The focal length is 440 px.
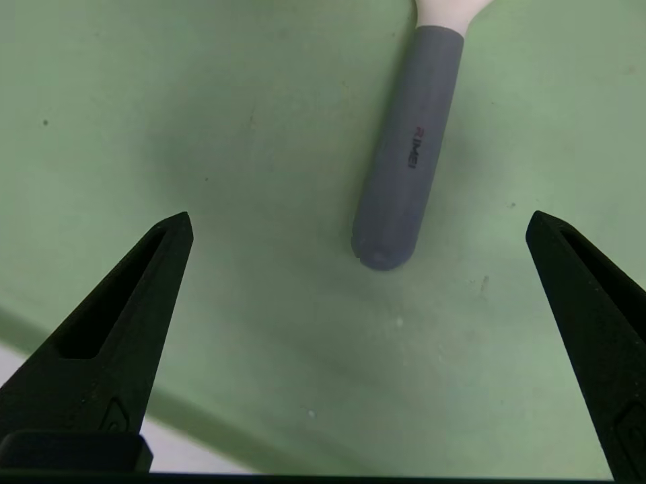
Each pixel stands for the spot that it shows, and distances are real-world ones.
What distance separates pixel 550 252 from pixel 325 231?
0.09 metres

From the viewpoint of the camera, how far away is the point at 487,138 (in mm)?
166

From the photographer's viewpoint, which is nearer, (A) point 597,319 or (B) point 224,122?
(A) point 597,319

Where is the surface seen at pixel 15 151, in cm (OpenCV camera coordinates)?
(-12.1, -3.6, 17.1)

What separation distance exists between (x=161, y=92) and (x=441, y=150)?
0.11m

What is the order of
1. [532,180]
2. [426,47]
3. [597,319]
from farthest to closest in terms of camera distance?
[532,180] → [426,47] → [597,319]

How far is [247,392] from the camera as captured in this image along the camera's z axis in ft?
0.61

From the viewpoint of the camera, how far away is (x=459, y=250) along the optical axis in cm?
17.4

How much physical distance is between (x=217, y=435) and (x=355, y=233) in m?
0.11

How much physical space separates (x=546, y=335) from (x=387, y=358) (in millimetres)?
66

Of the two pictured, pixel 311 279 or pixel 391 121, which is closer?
pixel 391 121

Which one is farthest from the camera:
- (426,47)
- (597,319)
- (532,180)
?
(532,180)

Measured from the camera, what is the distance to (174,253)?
0.10 meters

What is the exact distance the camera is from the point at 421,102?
14.8 cm

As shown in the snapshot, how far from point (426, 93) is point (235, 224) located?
0.09 meters

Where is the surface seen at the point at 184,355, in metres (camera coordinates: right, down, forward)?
(-0.058, 0.048, 0.184)

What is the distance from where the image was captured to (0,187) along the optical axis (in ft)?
0.57

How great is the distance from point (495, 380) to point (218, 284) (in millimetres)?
122

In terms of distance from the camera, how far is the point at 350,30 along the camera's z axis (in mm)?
161

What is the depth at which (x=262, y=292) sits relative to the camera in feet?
0.59

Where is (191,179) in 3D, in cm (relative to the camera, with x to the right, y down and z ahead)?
(-5.2, -2.5, 17.1)

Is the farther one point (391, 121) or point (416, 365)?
point (416, 365)

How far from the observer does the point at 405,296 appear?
0.18m
